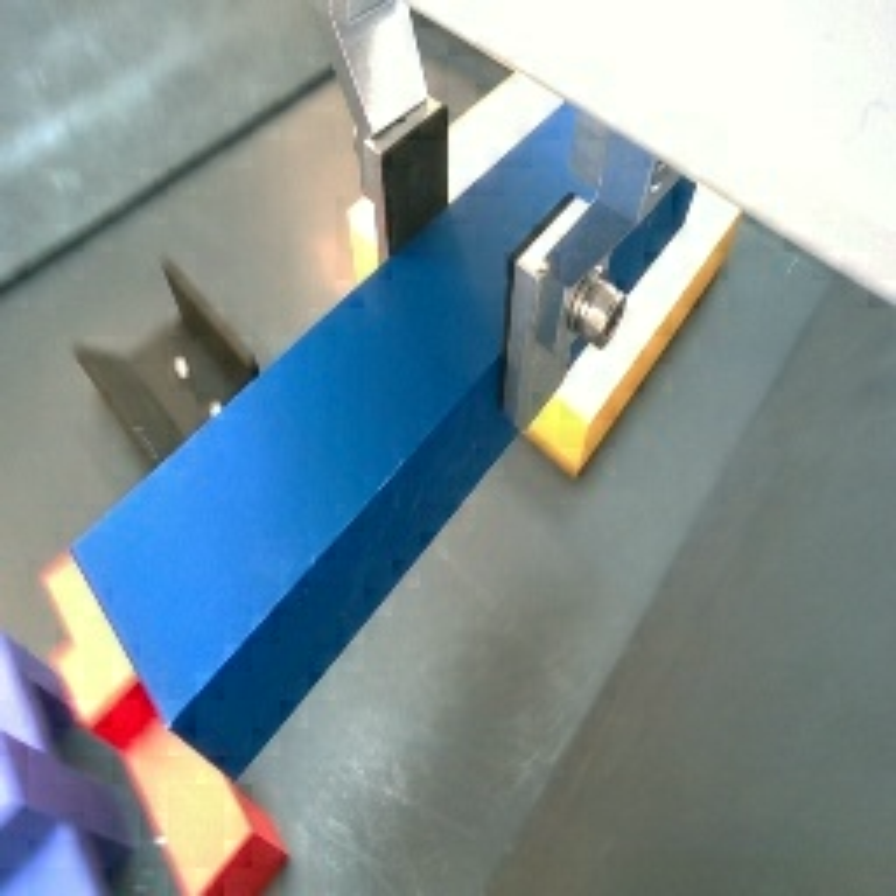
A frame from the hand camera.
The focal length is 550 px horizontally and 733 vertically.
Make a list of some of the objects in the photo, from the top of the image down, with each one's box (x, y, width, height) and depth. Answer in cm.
1. yellow block: [525, 189, 213, 287], 35.4 cm
2. yellow block: [346, 196, 36, 88], 43.2 cm
3. black metal bracket: [74, 259, 185, 207], 42.8 cm

